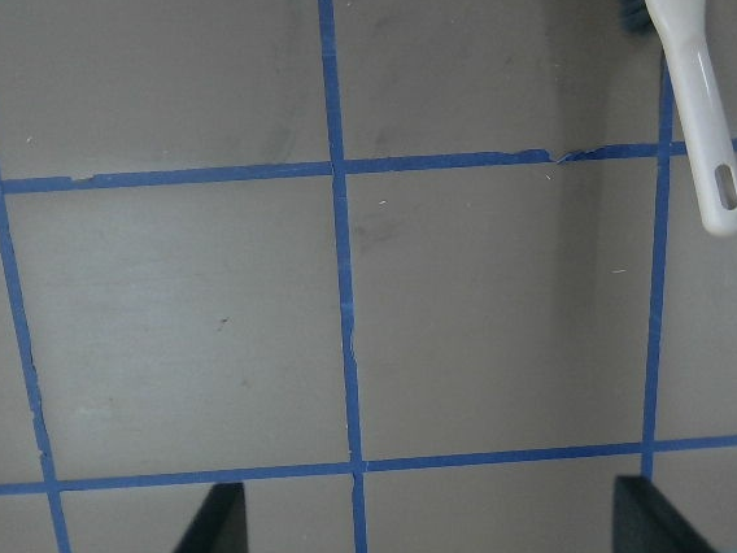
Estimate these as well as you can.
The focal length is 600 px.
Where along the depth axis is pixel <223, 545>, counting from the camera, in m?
0.126 m
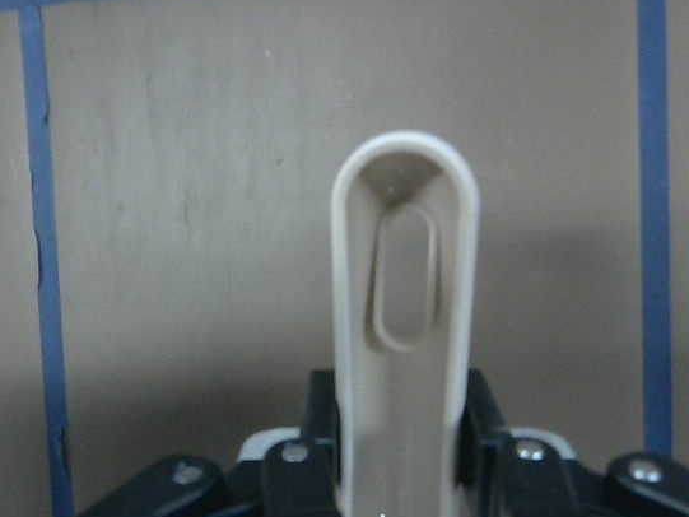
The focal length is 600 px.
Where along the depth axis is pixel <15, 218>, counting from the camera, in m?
0.250 m
